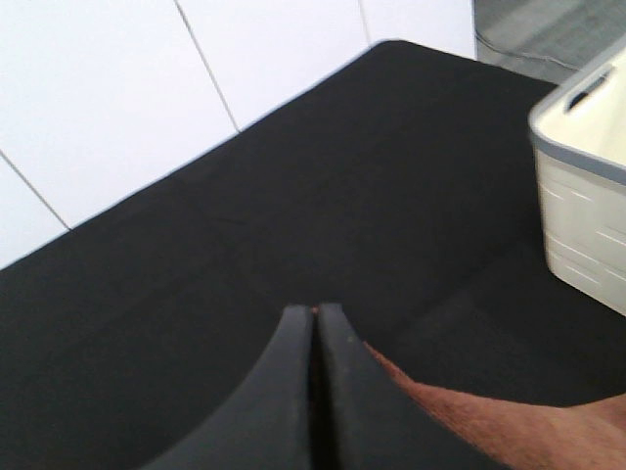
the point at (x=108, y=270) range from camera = 85cm.
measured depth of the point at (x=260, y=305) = 69cm.
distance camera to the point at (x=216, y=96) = 103cm.
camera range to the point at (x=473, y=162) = 77cm.
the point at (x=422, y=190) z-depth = 76cm.
